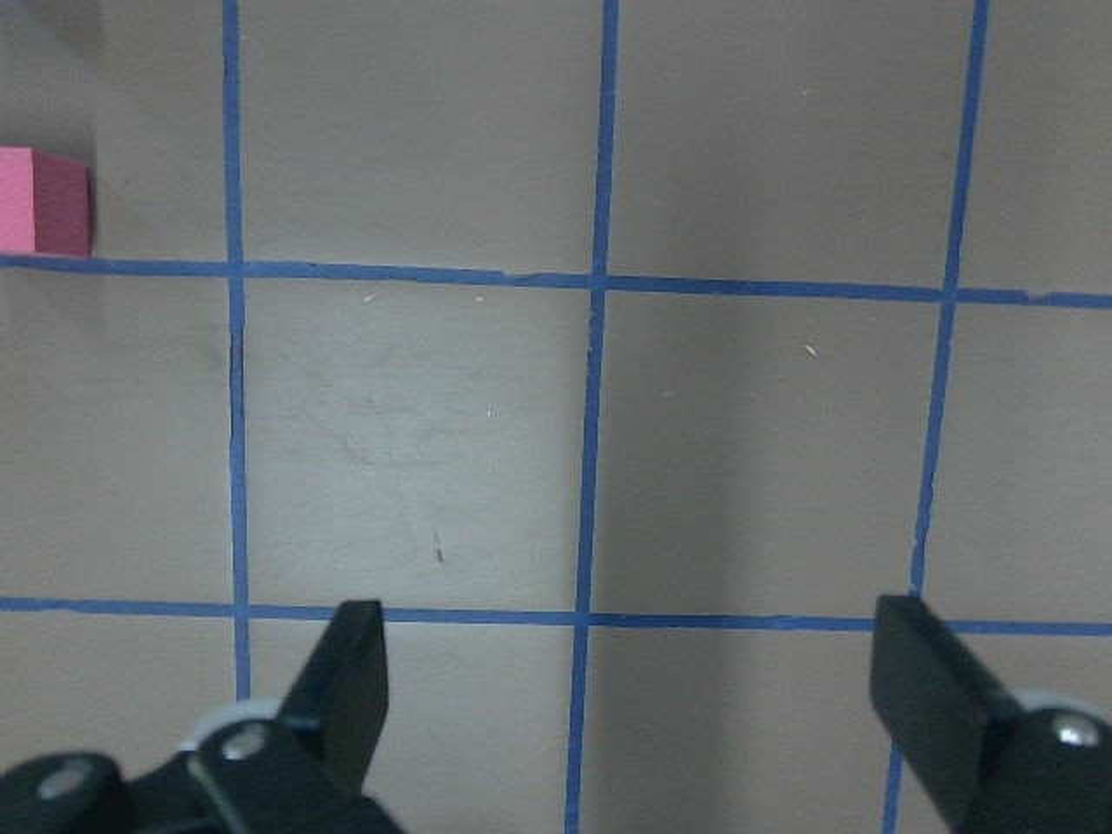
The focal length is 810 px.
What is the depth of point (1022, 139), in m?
0.540
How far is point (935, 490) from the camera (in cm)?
57.5
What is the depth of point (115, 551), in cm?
56.3
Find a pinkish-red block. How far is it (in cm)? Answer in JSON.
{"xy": [42, 202], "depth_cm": 48.0}
